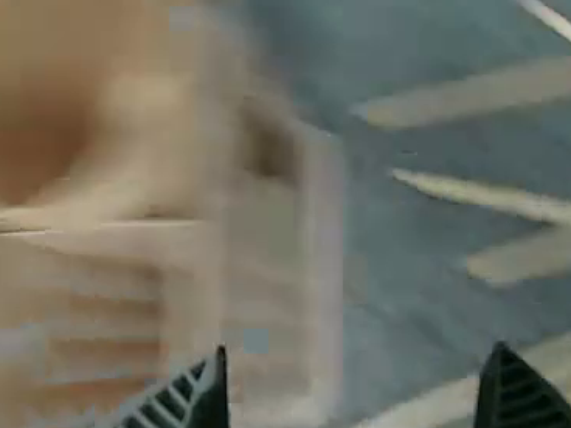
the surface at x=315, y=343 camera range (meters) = 0.307
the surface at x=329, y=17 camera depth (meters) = 0.319
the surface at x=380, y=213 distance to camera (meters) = 0.304
